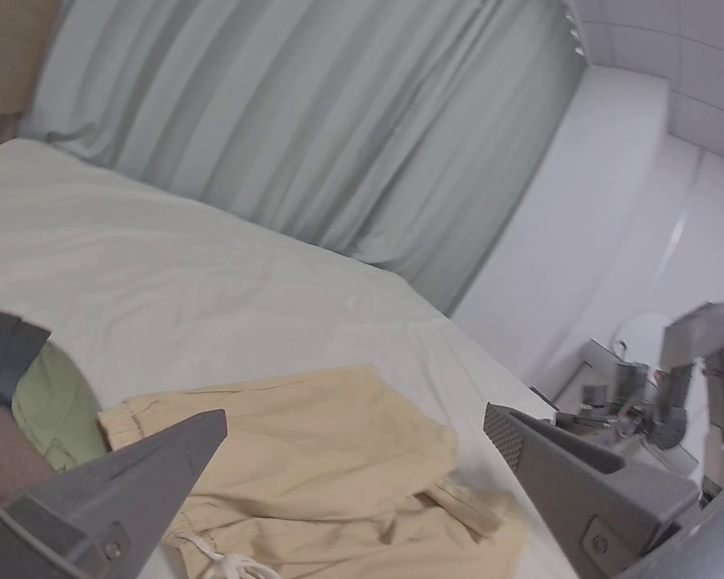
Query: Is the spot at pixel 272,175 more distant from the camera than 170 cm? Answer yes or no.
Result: No.
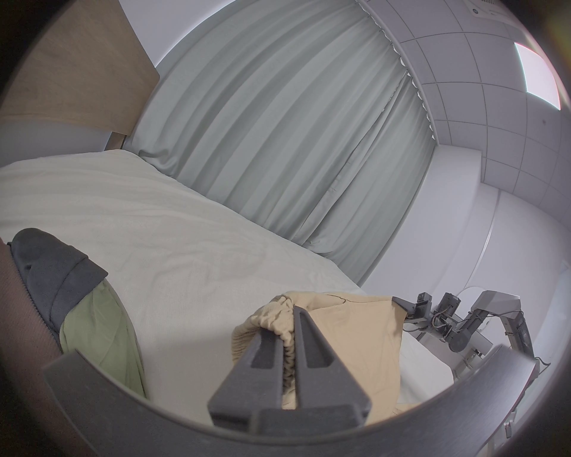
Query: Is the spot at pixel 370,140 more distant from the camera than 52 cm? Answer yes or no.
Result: Yes.
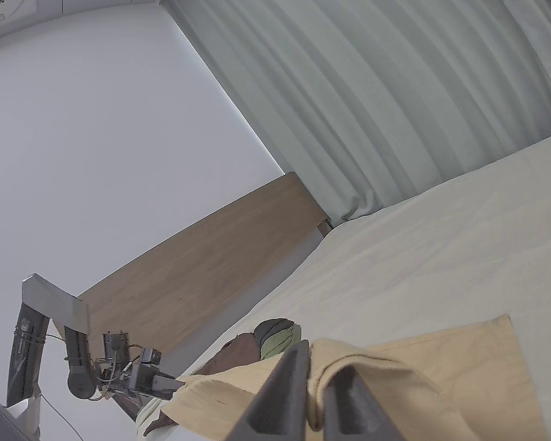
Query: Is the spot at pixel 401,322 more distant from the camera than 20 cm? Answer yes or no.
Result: Yes.
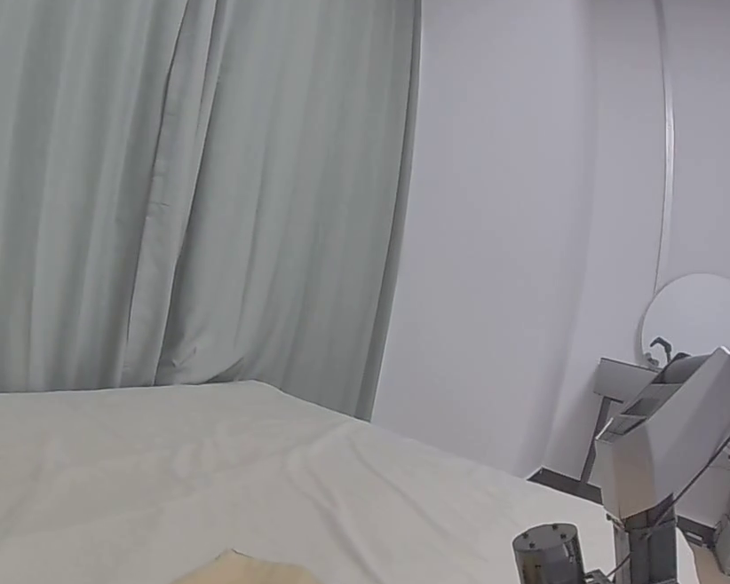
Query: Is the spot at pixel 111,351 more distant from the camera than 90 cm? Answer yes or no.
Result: Yes.
